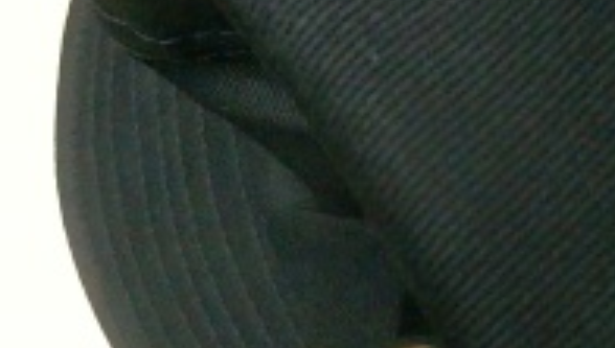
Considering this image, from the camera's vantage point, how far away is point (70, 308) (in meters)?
0.44

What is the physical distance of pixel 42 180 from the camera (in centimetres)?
46.8

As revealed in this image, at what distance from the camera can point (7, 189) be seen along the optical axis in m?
0.47

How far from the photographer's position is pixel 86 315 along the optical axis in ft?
1.43

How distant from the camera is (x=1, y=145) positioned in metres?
0.48

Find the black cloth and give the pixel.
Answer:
(531,164)
